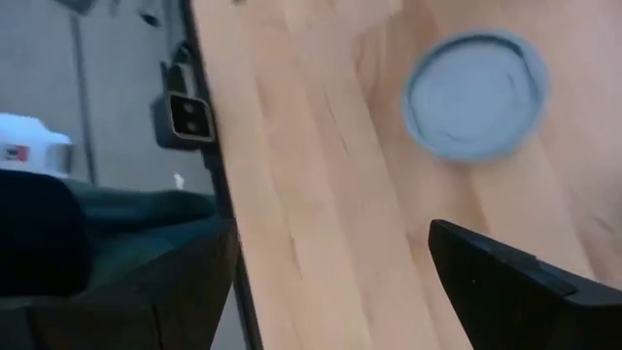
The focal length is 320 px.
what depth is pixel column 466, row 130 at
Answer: The distance between the lens and pixel column 466, row 130 is 15.7 centimetres.
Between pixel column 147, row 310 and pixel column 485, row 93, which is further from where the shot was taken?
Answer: When pixel column 485, row 93 and pixel column 147, row 310 are compared by camera distance, the farther is pixel column 485, row 93.
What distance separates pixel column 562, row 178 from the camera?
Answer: Relative to the camera, pixel column 562, row 178 sits at a depth of 17.8 centimetres.
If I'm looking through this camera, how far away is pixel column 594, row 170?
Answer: Pixel column 594, row 170 lies at roughly 17.1 centimetres from the camera.
